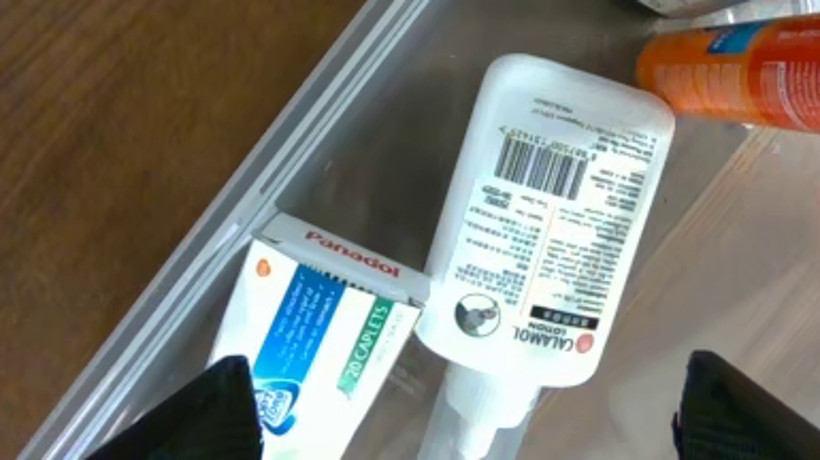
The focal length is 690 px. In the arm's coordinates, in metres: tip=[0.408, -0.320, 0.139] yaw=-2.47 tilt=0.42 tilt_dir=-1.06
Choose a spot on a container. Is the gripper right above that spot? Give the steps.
Container: pixel (810, 231)
Spot straight below the gripper: (443, 242)
Error right in the image ≈ 0.136 m
Error up in the image ≈ -0.004 m
Image right, in the arm's axes = (cos(yaw), sin(yaw)) = (cos(-2.47), sin(-2.47)) = (-0.783, -0.622)
Image up, in the arm's axes = (-sin(yaw), cos(yaw)) = (0.622, -0.783)
Move = error right × image right + error up × image up = 0.136 × (-0.783, -0.622) + (-0.004) × (0.622, -0.783) = (-0.109, -0.081) m
New position = tip + move = (0.408, -0.320) + (-0.109, -0.081) = (0.299, -0.401) m
Length of the move = √((-0.109)² + (-0.081)²) = 0.136 m
Lined up (within 0.02 m)? 0.136 ≥ 0.02, so no
